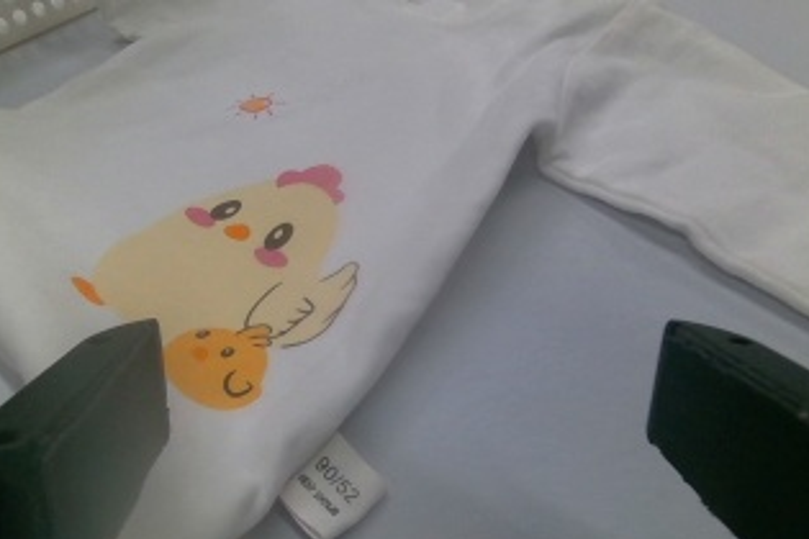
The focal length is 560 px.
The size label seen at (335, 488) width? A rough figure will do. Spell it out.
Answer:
One inch.
